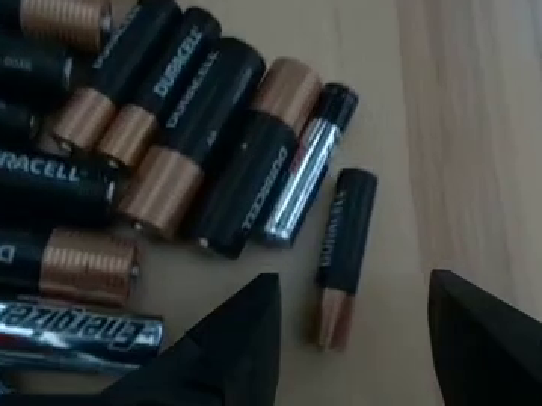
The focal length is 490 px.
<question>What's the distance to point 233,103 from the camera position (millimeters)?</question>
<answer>about 113mm</answer>
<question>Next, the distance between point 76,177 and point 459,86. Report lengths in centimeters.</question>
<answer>about 10.6cm</answer>
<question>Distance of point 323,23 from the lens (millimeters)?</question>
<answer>about 136mm</answer>
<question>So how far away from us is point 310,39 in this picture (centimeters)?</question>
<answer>about 13.4cm</answer>
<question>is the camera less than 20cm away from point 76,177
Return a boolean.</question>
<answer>true</answer>
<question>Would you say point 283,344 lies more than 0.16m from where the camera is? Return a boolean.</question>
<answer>false</answer>
